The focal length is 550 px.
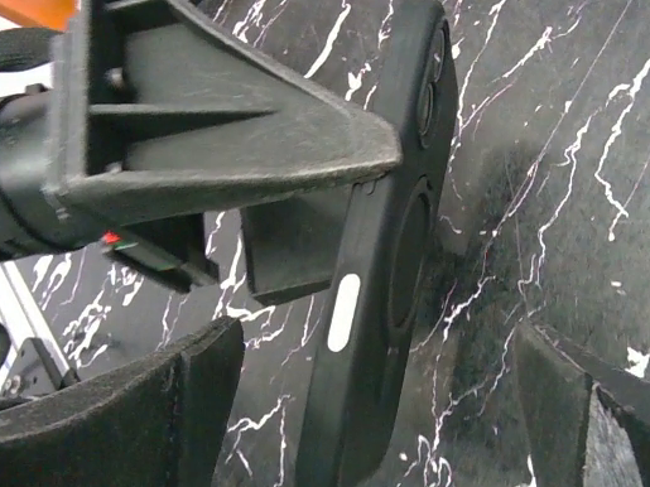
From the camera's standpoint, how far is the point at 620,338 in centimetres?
17.6

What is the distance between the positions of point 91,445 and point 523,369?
0.309 ft

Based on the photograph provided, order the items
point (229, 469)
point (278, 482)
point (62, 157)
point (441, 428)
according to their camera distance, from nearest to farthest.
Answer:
1. point (62, 157)
2. point (441, 428)
3. point (278, 482)
4. point (229, 469)

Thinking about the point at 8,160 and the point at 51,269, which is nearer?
the point at 8,160

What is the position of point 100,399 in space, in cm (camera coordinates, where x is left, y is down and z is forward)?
(3.5, 2.5, 9.2)

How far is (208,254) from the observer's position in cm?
35.4

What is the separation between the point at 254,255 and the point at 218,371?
109 mm

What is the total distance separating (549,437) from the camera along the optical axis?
0.105 meters

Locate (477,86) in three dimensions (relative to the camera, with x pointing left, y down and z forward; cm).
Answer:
(-7.0, -7.1, 24.4)

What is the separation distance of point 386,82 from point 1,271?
0.557 m

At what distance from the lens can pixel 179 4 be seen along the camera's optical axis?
0.162m

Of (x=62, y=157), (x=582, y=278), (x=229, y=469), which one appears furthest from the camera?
(x=229, y=469)

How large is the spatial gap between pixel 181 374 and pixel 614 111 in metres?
0.179

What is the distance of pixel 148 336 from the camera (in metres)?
0.378

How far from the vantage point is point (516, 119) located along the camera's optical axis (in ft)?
0.741

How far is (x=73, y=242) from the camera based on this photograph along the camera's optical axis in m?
0.211

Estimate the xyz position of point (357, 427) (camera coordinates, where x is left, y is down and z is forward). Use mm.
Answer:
(-9, 50, 147)

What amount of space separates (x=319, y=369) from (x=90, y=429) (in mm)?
70

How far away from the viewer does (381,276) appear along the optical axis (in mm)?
145

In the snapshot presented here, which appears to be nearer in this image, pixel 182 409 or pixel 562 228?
pixel 182 409

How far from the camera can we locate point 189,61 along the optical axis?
0.163m

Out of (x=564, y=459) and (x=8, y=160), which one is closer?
(x=564, y=459)

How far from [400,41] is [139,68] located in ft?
0.244
